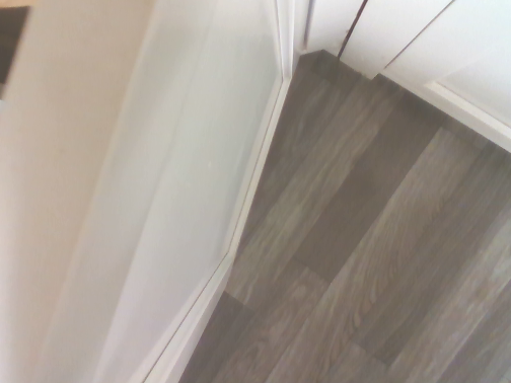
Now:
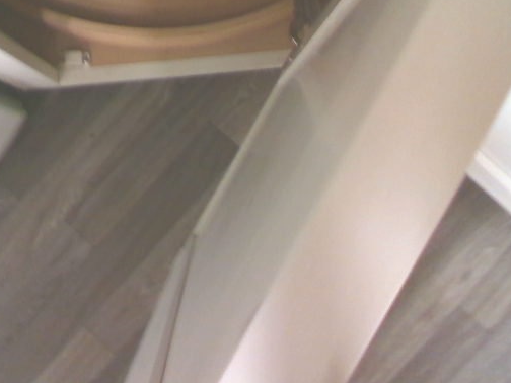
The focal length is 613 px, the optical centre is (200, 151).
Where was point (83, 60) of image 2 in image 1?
hidden
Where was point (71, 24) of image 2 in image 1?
hidden
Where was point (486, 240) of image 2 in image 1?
out of view
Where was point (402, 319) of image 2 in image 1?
[449, 302]
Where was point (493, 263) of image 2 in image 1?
out of view
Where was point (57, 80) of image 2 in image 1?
hidden
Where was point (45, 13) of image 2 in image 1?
hidden
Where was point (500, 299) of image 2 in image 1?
out of view
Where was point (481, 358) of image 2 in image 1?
out of view
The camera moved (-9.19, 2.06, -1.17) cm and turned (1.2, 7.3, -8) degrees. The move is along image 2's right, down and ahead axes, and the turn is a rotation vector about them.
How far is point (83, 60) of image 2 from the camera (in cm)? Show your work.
Match in image 1: hidden, so can't triangulate
Estimated depth: about 81.7 cm
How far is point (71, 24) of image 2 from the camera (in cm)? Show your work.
Match in image 1: hidden, so can't triangulate
Estimated depth: about 76.3 cm
